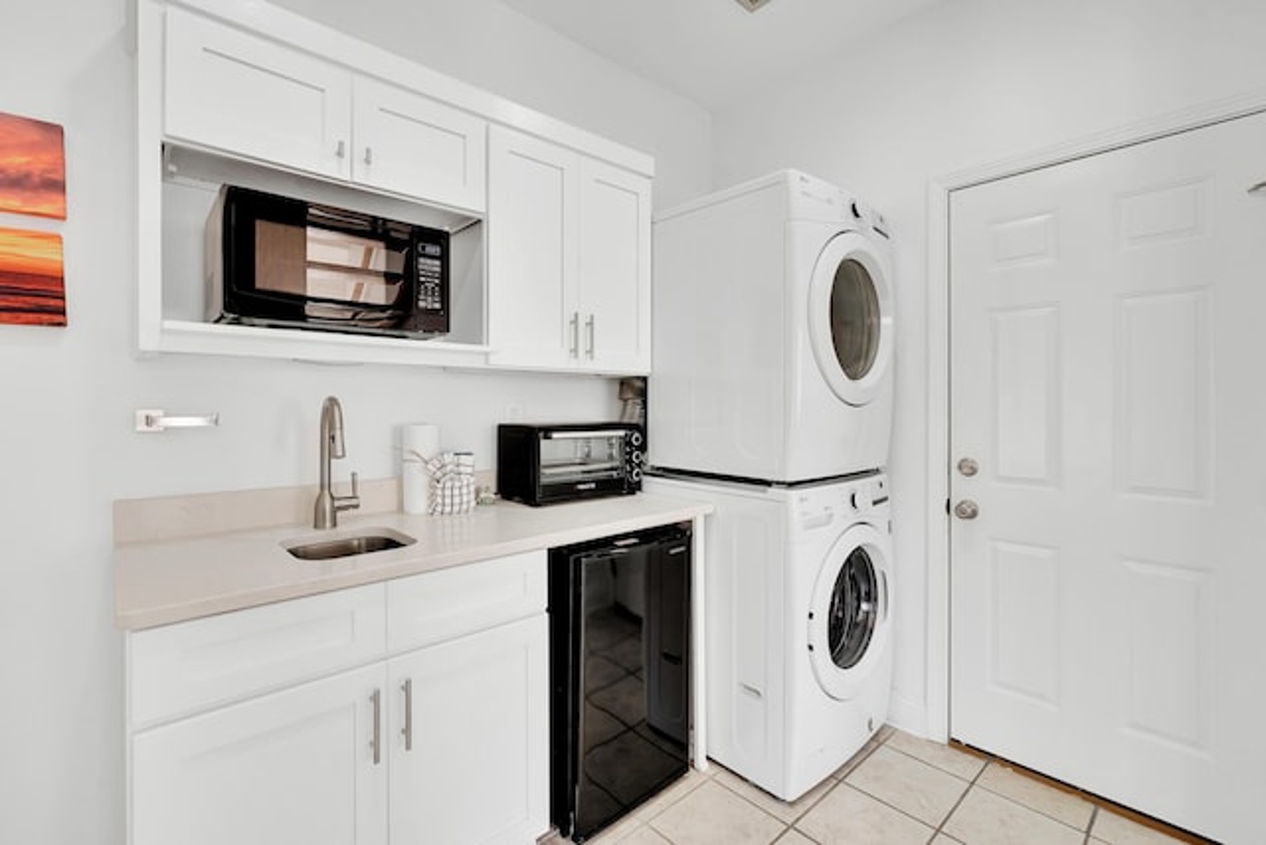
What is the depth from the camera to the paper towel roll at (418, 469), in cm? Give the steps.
Edges: (420, 423), (419, 515)
Actual size across the line of sight ≈ 29.9 cm
Size in the image = √((420 - 419)² + (515 - 423)²) = 92 px
Focal length ≈ 580 px
Depth = focal length · actual size / size in the image = 580 · 29.9 / 92 = 188.5 cm
